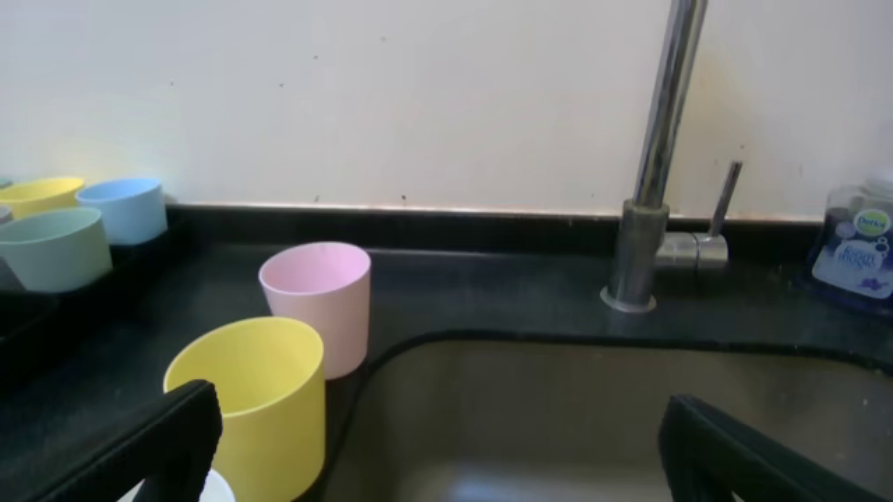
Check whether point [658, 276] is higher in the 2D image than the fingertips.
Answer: yes
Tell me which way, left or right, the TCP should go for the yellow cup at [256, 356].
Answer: left
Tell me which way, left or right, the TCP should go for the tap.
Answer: right
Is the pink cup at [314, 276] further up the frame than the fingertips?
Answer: yes
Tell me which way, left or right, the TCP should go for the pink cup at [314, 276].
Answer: left
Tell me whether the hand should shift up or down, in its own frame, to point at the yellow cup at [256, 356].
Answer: down
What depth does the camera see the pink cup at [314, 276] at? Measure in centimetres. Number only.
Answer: 34.3
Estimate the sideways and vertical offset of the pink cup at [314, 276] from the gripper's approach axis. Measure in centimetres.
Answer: 10.2 to the left, 10.3 down
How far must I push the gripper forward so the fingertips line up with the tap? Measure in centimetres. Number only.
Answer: 26.6
